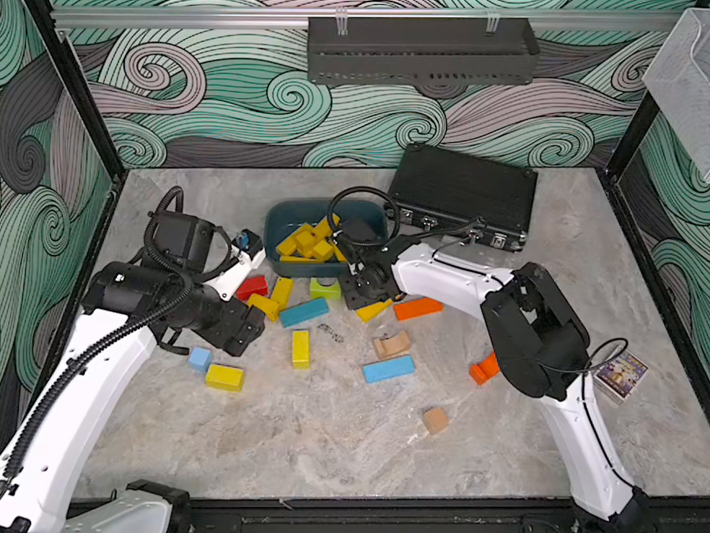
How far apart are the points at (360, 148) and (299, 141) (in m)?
0.144
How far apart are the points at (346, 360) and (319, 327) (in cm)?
8.2
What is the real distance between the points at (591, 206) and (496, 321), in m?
0.741
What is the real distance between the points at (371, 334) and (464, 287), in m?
0.374
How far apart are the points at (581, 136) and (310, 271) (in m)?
0.704
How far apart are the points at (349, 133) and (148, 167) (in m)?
0.496
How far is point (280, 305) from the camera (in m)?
0.988
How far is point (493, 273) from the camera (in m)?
0.625
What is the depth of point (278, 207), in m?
1.082
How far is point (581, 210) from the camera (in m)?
1.170
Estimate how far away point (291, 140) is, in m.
1.216
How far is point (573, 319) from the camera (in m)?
0.598
